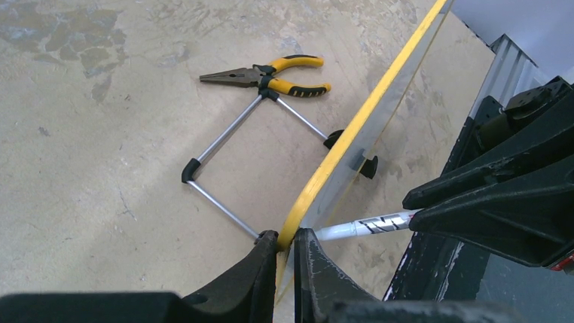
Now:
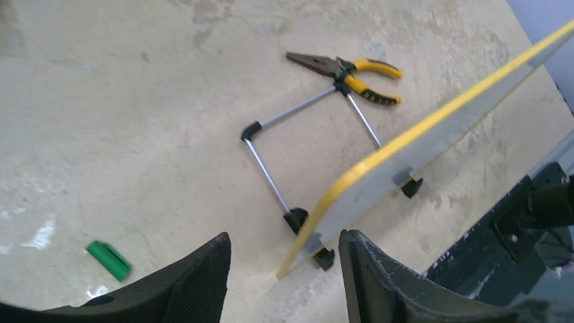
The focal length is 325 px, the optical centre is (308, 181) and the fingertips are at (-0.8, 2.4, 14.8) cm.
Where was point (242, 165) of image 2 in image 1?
[193, 208]
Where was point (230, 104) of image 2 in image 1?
[159, 149]
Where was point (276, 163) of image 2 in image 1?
[228, 193]
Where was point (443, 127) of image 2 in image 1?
[380, 105]
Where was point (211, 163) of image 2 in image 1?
[159, 218]
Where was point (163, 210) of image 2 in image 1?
[126, 287]
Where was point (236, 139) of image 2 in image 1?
[178, 184]
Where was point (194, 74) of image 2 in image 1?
[108, 132]
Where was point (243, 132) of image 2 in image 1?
[183, 174]
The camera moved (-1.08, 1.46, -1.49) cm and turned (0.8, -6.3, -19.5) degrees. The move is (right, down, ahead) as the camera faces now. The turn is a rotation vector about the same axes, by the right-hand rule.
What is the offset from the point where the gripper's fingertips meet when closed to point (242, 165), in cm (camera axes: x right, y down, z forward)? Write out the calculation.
In image 1: (193, 208)
Lens distortion: small
Without the rotation = (193, 208) rotated by (-0.8, 6.3, 19.5) degrees = (228, 179)
Disparity in x = 228 − 242 = -14 px
Pixels from centre = 228 − 308 = -80 px
Depth = (focal length × move right − pixels from centre × move ahead) / disparity = (325 × (-1.08) − (-80) × (-1.49)) / (-14) = (-351 − 119.2) / (-14) = -470.2 / (-14) = 33.6 cm
Right of the camera = (x − centre x) × depth / focal length = (242 − 308) × 33.6 / 325 = -6.8 cm
Down from the camera = (y − centre y) × depth / focal length = (165 − 181) × 33.6 / 325 = -1.7 cm
From the fingertips = (right, down, depth) − fingertips = (-6.8, -1.7, 33.6) − (-0.8, 2.4, 14.8) = (-6.0, -4.1, 18.8) cm
Would closing now pinch that exact spot? no
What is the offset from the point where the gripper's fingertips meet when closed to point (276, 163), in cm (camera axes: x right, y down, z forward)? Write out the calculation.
In image 1: (228, 193)
Lens distortion: small
Without the rotation = (228, 193) rotated by (-0.8, 6.3, 19.5) degrees = (264, 176)
Disparity in y = 176 − 163 = 13 px
Pixels from centre = 176 − 181 = -5 px
Depth = (focal length × move down − pixels from centre × move ahead) / disparity = (325 × 1.46 − (-5) × (-1.49)) / 13 = (474.5 − 7.45) / 13 = 467.05 / 13 = 35.9 cm
Right of the camera = (x − centre x) × depth / focal length = (276 − 308) × 35.9 / 325 = -3.5 cm
Down from the camera = (y − centre y) × depth / focal length = (163 − 181) × 35.9 / 325 = -2.0 cm
From the fingertips = (right, down, depth) − fingertips = (-3.5, -2.0, 35.9) − (-0.8, 2.4, 14.8) = (-2.7, -4.4, 21.1) cm
Would closing now pinch that exact spot? no
